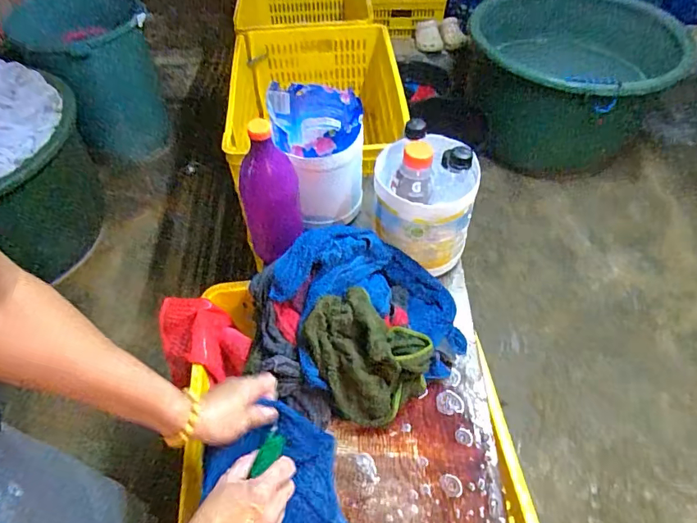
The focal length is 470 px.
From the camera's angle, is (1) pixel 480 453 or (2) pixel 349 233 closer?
(1) pixel 480 453

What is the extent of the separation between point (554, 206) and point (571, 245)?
21.8cm

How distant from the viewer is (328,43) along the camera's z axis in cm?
140.4

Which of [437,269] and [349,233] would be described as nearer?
[349,233]

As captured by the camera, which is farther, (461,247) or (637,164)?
(637,164)

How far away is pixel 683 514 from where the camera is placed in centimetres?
109.8

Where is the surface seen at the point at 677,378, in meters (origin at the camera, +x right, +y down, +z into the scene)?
(0.948, 0.336, 1.358)

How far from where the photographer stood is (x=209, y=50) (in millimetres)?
2277

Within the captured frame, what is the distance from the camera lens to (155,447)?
1035mm

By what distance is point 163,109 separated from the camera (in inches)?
76.42

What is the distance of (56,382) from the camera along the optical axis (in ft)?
1.42

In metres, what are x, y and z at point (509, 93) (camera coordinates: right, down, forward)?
(0.603, -0.628, 1.766)

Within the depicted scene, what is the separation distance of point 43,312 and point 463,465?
488 mm

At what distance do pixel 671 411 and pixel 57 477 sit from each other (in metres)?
1.46

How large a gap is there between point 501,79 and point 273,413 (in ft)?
5.42

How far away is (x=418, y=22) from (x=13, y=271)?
6.956 ft

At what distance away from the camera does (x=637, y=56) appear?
179.9cm

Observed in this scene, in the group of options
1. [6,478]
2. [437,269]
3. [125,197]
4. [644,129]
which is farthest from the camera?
[644,129]

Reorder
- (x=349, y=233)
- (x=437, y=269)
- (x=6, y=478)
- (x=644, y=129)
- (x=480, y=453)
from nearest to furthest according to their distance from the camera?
1. (x=6, y=478)
2. (x=480, y=453)
3. (x=349, y=233)
4. (x=437, y=269)
5. (x=644, y=129)

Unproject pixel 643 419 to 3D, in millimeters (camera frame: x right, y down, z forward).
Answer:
(817, 437, 1307)

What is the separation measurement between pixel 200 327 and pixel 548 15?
1677mm

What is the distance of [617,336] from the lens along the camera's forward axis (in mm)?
1418

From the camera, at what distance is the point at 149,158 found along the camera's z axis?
1.90 meters
